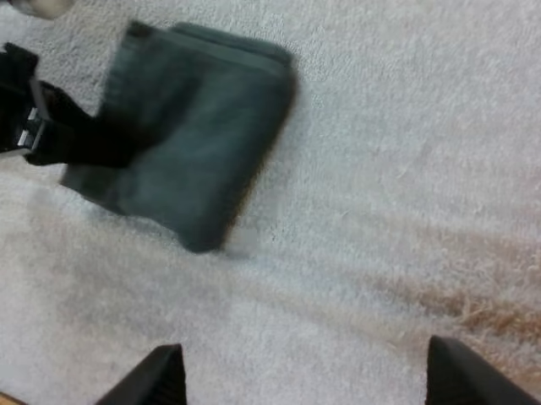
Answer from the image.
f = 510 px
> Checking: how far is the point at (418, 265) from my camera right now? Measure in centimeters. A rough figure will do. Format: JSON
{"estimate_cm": 32}
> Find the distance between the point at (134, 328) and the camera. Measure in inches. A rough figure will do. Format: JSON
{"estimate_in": 16}
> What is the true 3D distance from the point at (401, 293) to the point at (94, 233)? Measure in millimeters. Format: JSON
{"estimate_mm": 249}
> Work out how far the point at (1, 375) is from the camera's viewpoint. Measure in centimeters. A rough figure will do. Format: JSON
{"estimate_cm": 44}
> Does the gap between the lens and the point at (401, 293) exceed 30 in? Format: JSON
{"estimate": false}
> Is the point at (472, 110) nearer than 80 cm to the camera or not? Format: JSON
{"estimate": true}
